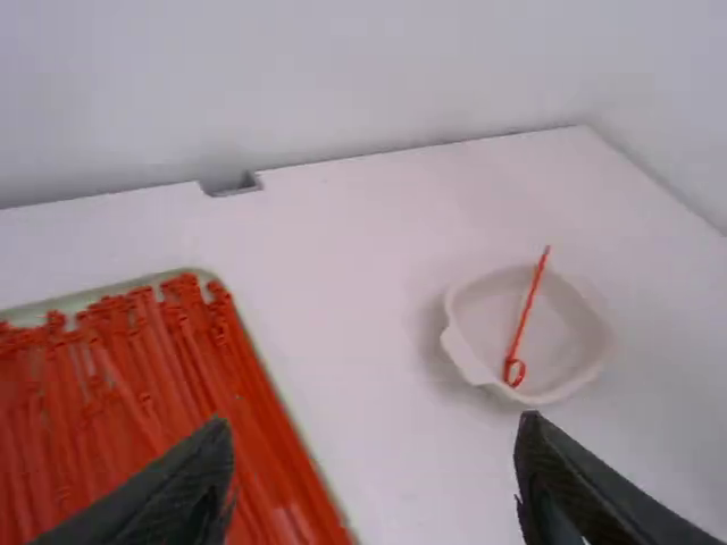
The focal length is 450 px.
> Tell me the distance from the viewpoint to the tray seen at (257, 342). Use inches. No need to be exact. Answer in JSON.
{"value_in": 15}
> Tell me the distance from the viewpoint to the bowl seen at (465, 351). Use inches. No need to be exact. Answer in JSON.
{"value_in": 16}
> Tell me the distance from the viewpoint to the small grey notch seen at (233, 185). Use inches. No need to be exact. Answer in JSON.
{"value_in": 21}
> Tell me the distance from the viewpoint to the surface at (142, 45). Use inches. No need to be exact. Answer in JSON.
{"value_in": 15}
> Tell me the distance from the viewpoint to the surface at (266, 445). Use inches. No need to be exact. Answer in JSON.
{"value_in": 13}
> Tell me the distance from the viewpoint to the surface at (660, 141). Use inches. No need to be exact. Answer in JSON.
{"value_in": 34}
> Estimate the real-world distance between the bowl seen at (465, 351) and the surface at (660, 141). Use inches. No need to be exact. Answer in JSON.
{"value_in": 29}
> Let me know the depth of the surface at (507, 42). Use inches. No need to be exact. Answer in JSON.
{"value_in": 25}
